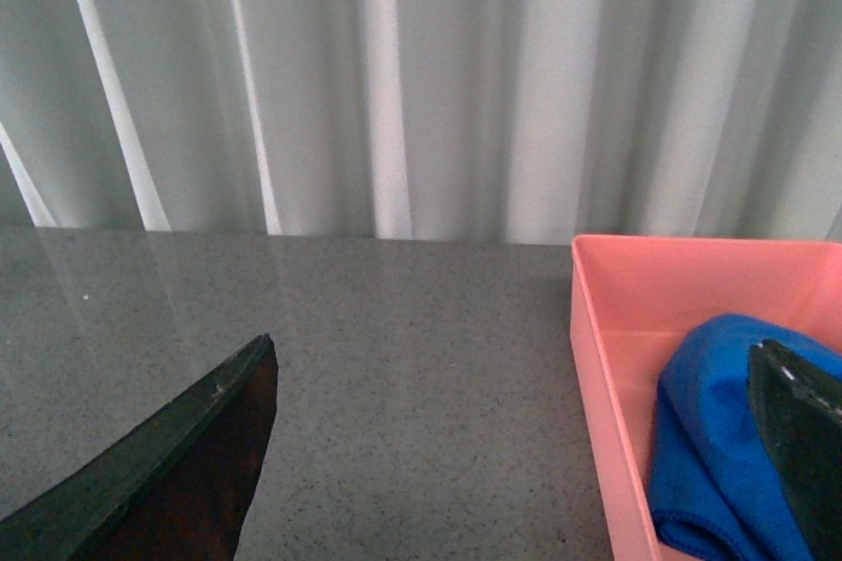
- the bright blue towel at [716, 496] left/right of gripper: right
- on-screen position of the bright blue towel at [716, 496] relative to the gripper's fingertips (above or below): below
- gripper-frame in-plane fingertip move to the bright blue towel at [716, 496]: 15.6 cm to the right, then 25.3 cm down
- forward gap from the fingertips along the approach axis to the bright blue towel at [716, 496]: 14.5 cm
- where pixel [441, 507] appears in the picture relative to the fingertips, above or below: below
